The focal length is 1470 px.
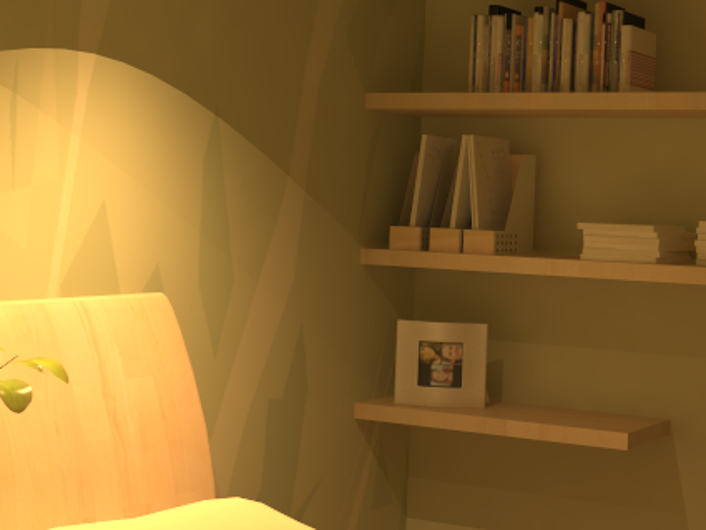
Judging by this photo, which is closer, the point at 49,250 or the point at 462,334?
the point at 49,250

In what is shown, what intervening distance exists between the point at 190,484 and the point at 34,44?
35.3 inches

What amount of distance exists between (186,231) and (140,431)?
1.73 feet

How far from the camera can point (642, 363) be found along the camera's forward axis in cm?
373

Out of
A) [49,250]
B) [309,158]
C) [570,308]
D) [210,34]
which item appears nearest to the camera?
[49,250]

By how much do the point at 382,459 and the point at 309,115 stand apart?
0.98 m

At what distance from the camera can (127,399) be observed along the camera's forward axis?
111 inches

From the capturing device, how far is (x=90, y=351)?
110 inches

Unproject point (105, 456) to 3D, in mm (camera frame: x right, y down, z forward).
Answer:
(-451, 349, 2734)

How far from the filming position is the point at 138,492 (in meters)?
2.79

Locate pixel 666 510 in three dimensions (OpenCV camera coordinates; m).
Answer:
(0.80, 0.62, 3.70)

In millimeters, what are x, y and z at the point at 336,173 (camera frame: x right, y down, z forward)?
(-41, -228, 3686)

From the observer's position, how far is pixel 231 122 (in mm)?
3300

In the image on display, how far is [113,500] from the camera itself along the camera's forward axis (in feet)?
8.97

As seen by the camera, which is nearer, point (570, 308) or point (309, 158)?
point (309, 158)

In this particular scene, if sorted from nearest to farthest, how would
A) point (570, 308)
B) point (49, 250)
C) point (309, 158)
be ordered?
point (49, 250), point (309, 158), point (570, 308)

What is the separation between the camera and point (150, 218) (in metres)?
3.08

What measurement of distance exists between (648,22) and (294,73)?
36.4 inches

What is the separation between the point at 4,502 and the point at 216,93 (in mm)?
1107

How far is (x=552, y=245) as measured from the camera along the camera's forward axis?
385cm

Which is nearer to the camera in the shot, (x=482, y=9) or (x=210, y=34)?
(x=210, y=34)

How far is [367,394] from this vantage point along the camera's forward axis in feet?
12.7

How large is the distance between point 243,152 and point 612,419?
1.14 m
